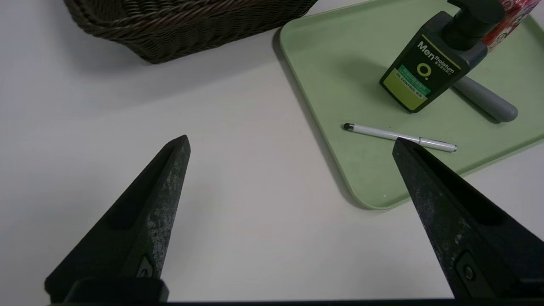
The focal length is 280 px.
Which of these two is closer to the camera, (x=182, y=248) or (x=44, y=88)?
(x=182, y=248)

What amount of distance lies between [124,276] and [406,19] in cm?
46.5

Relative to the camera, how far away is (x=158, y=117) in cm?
32.1

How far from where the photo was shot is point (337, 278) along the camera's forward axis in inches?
10.95

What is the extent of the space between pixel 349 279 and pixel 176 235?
183 millimetres

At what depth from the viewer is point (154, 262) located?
3.28 inches

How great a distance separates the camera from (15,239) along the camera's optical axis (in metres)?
0.268

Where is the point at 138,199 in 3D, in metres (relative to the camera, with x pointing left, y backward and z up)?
(0.040, -0.083, -0.014)

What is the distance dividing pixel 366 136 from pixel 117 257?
1.016 feet

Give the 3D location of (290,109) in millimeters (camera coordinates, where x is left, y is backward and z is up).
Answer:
(-24, -338, 56)

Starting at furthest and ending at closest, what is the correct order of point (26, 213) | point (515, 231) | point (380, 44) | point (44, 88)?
point (380, 44) → point (44, 88) → point (26, 213) → point (515, 231)

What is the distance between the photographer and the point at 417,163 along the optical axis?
0.339 feet

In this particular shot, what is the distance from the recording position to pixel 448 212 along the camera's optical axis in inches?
3.34

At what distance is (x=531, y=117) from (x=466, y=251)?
40.8 centimetres

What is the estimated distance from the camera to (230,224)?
0.288 meters

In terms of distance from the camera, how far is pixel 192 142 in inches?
12.38

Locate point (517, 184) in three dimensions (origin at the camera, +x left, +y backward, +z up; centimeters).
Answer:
(-29.5, -32.6, -3.5)

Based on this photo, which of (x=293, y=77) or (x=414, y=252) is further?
(x=293, y=77)

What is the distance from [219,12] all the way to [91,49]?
0.201 metres

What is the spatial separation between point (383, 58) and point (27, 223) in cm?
45.6

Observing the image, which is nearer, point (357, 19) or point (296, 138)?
point (296, 138)

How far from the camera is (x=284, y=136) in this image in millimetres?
325

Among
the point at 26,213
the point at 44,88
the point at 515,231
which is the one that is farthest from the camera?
the point at 44,88
